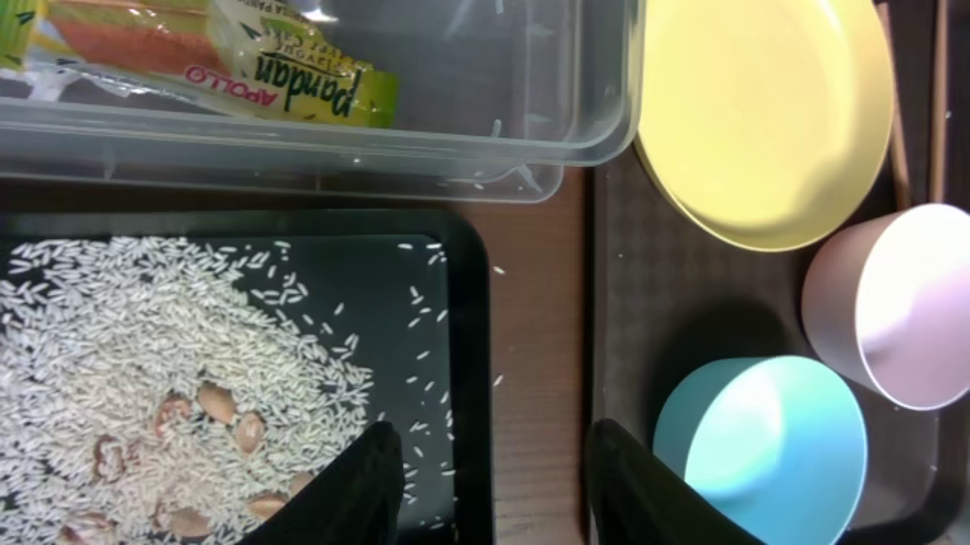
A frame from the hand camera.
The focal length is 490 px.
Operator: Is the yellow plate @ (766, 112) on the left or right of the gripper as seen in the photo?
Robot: Right, that's it.
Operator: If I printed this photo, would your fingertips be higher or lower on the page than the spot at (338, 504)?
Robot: The fingertips are higher in the photo.
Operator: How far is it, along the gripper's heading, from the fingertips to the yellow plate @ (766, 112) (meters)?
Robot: Roughly 0.241 meters.
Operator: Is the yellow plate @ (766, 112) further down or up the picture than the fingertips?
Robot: The yellow plate @ (766, 112) is further up in the picture.
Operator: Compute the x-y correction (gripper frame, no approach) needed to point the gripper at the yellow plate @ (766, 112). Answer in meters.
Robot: Move the gripper 0.170 meters right and 0.029 meters up.
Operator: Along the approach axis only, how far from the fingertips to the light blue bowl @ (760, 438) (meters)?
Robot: About 0.156 meters, forward only.
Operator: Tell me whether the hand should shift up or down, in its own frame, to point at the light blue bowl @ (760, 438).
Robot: Move down.
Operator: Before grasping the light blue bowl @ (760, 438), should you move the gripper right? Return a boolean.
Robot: True
